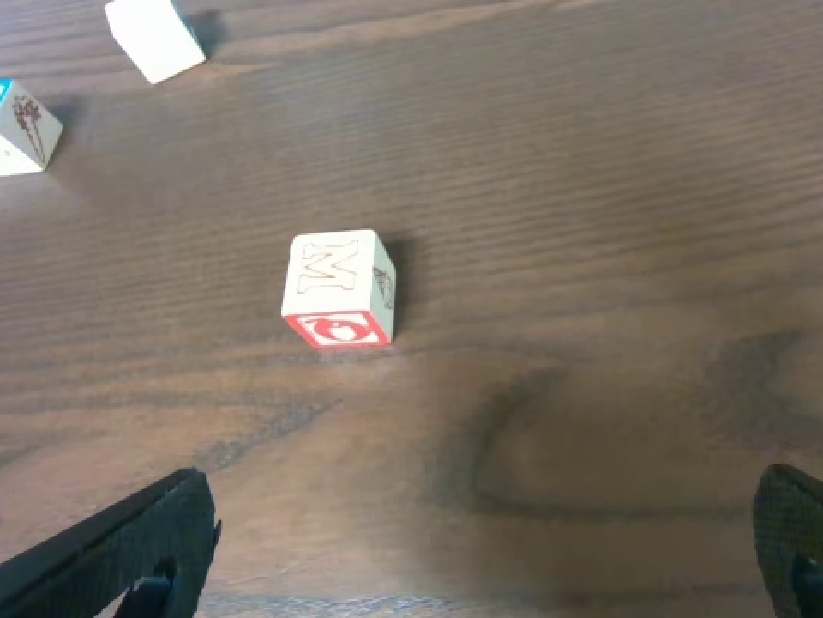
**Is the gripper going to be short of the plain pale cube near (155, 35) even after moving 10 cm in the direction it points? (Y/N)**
Y

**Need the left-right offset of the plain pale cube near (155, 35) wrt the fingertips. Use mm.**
left by 158 mm

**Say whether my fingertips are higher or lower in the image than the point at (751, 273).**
lower

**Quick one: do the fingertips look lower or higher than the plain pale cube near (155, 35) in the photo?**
lower

